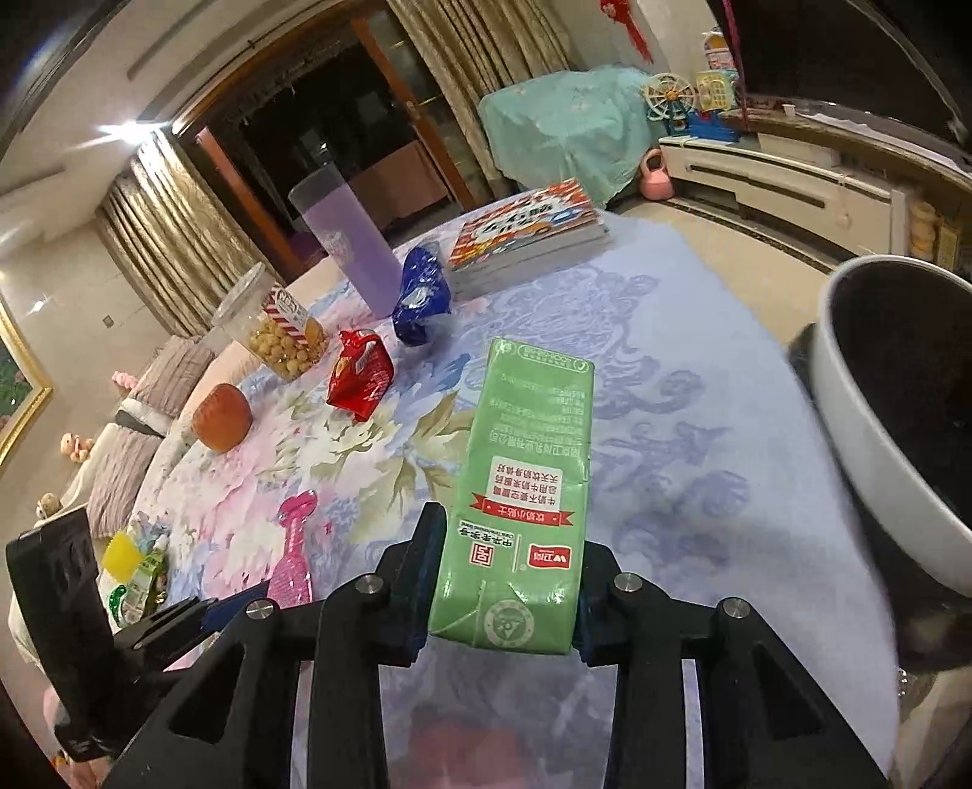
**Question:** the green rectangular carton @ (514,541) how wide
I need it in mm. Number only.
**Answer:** 29

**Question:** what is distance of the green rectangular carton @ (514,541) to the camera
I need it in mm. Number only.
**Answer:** 75

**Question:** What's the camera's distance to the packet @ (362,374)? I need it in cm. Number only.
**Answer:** 28.3

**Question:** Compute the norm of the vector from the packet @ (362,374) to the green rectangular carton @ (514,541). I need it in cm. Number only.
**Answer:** 24.2

